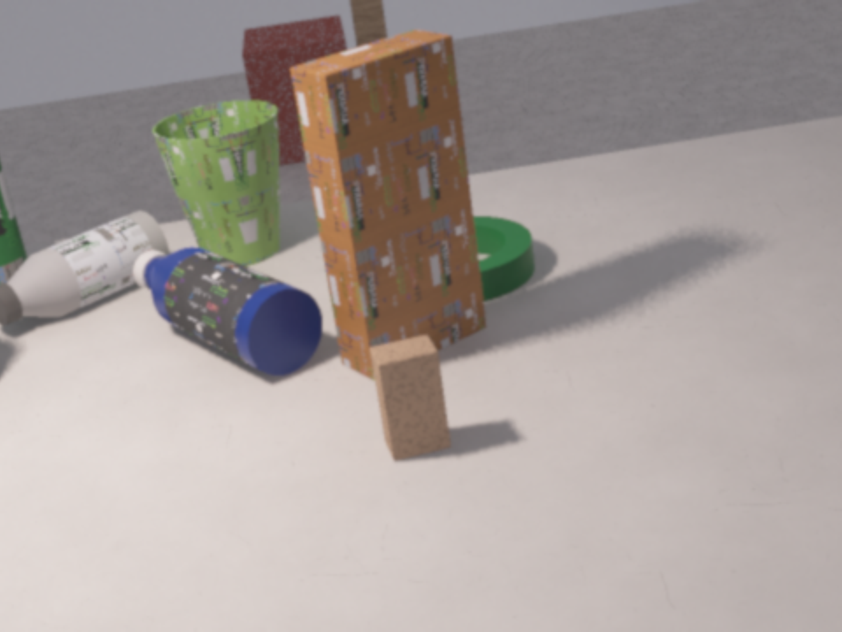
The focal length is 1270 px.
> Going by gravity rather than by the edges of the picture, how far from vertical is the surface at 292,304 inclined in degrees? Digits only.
0
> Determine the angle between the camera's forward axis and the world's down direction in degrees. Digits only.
65
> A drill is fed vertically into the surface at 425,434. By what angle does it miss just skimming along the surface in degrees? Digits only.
0
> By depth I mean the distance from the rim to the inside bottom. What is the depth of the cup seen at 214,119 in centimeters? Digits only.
11.0
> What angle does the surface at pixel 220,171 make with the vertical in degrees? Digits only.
8
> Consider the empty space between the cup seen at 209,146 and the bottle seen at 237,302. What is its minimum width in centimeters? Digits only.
5.1
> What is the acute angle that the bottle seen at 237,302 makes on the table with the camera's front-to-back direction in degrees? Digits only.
37
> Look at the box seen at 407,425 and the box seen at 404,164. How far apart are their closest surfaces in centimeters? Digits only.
7.6
